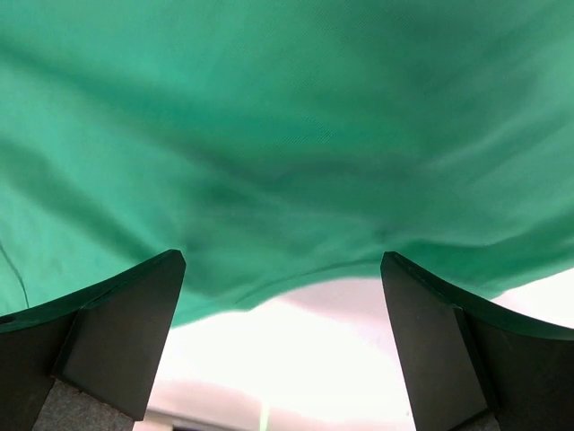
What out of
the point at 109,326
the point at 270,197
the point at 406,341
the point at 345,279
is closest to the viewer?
the point at 109,326

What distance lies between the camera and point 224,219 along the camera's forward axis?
14.9 centimetres

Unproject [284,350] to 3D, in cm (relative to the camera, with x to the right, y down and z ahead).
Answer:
(-0.6, 8.7, 22.2)

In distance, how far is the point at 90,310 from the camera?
8.3 centimetres

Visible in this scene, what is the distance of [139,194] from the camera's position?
0.459 ft

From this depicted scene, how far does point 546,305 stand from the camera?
18.5 cm

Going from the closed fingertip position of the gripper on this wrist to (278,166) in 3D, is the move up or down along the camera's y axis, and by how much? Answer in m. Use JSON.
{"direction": "up", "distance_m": 0.036}

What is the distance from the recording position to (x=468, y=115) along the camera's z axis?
116 millimetres

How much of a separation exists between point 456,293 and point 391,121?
0.058 metres

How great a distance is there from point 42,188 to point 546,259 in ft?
0.707

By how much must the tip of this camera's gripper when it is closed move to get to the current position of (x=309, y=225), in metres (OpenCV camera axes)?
(0.012, -0.014, 0.000)

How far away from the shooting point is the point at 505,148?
4.84 inches

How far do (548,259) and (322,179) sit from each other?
11.0cm

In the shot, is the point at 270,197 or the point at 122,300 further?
the point at 270,197

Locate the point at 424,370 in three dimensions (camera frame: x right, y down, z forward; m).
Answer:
(0.038, 0.046, 0.101)

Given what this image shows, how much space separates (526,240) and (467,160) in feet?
0.183

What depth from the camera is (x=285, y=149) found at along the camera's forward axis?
12.5 centimetres

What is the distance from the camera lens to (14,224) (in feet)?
0.497

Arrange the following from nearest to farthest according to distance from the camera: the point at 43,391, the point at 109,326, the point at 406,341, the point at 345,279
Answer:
the point at 43,391 < the point at 109,326 < the point at 406,341 < the point at 345,279

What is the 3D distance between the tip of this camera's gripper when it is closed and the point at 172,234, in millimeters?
49

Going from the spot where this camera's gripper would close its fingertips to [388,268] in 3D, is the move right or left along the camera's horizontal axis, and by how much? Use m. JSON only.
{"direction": "right", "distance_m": 0.043}

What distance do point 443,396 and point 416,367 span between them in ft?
0.061

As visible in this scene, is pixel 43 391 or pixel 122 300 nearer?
pixel 43 391

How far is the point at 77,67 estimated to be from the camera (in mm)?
107

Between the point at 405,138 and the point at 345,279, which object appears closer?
the point at 405,138

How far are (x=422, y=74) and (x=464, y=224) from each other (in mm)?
70

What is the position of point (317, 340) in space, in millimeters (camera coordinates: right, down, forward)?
(13, 78, 214)
